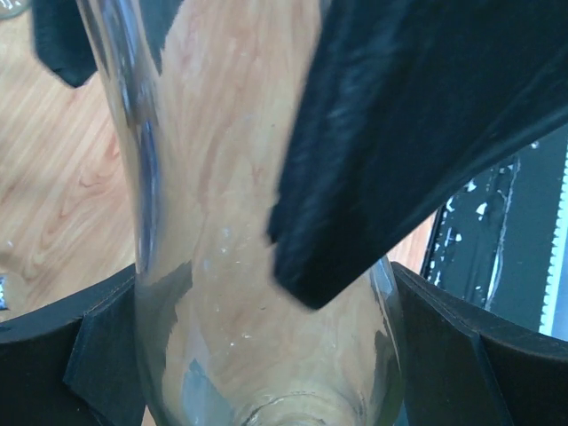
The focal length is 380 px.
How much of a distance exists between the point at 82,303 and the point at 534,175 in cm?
47.7

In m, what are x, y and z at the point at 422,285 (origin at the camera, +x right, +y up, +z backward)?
(0.042, -0.022, -0.116)

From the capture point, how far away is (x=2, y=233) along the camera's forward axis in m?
0.397

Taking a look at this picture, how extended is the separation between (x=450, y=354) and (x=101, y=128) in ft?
1.473

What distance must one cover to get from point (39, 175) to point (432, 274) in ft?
1.437

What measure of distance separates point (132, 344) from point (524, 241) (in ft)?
1.383

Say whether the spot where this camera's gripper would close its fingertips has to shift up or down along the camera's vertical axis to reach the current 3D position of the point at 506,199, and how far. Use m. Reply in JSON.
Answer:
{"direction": "up", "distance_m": 0.035}

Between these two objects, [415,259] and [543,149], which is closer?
[415,259]

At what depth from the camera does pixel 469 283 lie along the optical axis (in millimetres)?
392

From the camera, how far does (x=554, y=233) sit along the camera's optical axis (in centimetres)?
40.8

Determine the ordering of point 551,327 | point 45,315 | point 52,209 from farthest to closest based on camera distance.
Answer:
point 52,209 → point 551,327 → point 45,315

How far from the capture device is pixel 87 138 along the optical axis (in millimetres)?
434

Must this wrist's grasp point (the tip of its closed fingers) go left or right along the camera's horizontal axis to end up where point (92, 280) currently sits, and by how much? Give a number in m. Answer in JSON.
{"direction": "left", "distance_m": 0.192}

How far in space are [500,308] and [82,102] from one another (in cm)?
51.2

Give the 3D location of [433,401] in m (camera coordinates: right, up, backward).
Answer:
(0.039, -0.049, -0.099)

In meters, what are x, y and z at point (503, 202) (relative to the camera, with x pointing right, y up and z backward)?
(0.240, 0.011, -0.420)

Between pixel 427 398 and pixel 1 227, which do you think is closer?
pixel 427 398

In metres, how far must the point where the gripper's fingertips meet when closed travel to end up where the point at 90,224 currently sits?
0.324

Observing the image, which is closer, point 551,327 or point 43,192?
point 551,327

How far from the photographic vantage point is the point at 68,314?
0.084 metres

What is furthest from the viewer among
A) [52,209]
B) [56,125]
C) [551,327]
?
[56,125]

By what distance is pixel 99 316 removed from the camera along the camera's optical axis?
0.088 meters

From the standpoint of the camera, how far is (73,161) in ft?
1.393

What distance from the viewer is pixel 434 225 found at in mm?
412

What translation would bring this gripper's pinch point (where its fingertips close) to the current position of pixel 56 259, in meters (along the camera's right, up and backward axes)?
(-0.233, -0.028, -0.240)

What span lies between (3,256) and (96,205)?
10.5cm

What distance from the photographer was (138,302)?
0.110m
